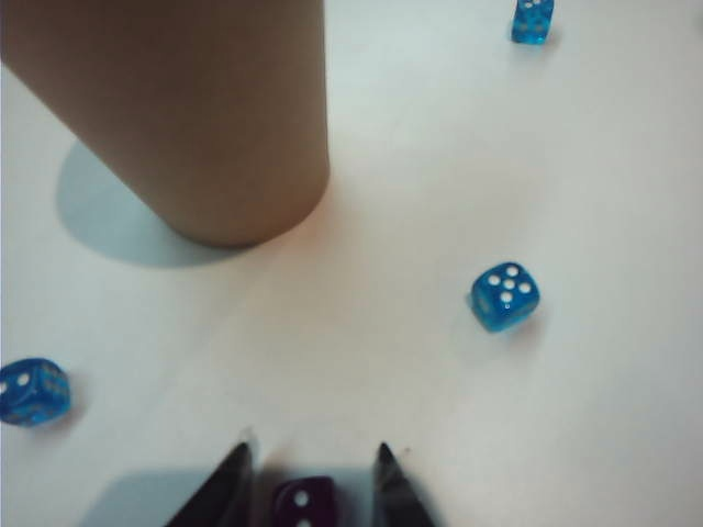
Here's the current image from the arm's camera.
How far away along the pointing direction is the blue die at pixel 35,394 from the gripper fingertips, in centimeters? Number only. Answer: 1.7
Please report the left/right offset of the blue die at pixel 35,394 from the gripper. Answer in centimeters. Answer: left by 6.2
